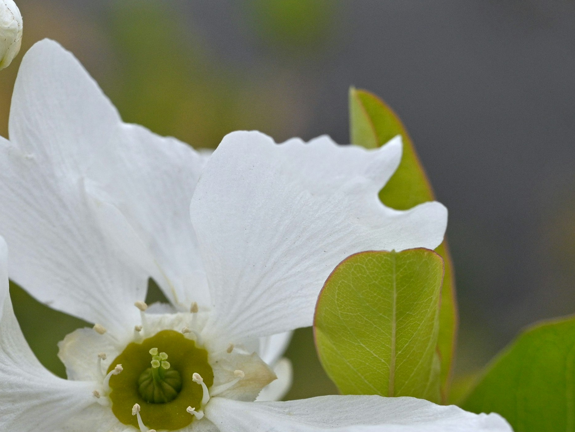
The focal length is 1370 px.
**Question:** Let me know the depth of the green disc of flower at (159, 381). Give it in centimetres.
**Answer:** 8.9 cm.

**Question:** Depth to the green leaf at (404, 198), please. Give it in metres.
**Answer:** 0.095 m.

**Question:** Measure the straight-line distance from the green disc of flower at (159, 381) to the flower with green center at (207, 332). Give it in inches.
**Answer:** 0.2 in.

